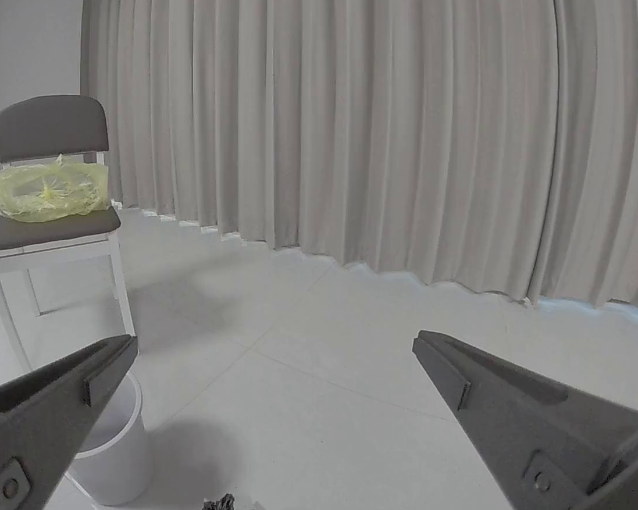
I want to know how far the point at (104, 274) is from the camera. I need it in millimeters. Tell me briefly.
=> Maybe 1233mm.
What's the camera's distance to the point at (163, 208), in millimeters? Tell me briefly.
=> Roughly 2005mm from the viewpoint.
Distance from camera: which is greater, the point at (392, 445) or the point at (106, 293)? Tell me briefly.
=> The farther one is the point at (106, 293).
Seen from the camera, which is farther off, the point at (321, 271) or the point at (101, 382)? Tell me briefly.
=> That's the point at (321, 271).
How far into the scene is the point at (442, 92), counting from the camera, in millimeters? Tell me briefly.
=> Somewhere near 1030mm.
